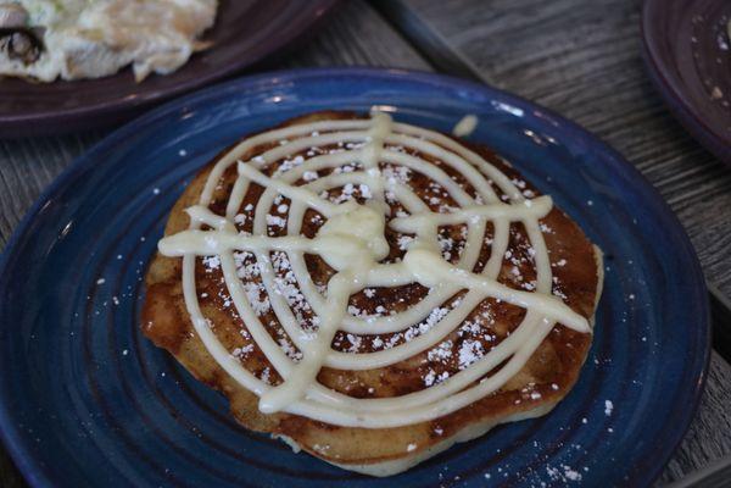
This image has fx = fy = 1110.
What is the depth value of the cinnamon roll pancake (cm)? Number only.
41.5
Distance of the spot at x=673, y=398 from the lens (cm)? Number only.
39.7
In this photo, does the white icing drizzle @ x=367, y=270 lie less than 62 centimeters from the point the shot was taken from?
Yes
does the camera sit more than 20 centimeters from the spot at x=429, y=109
Yes
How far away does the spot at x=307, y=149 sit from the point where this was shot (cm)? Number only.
47.3
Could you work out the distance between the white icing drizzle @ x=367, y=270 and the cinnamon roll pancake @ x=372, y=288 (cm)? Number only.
0.7
